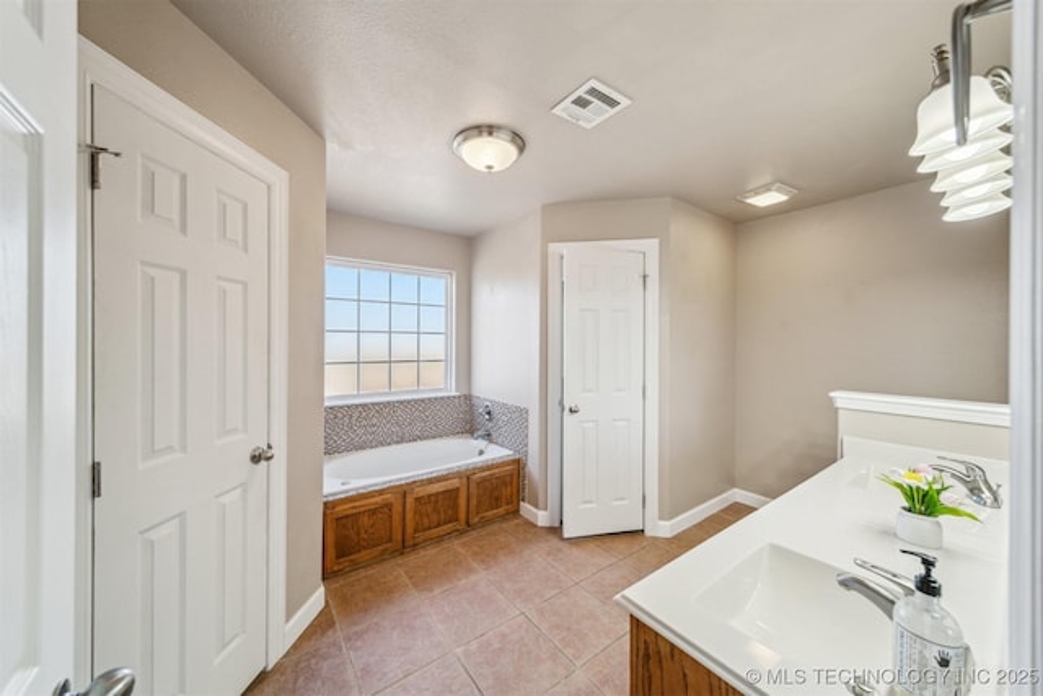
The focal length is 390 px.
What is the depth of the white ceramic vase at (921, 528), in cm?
108.9
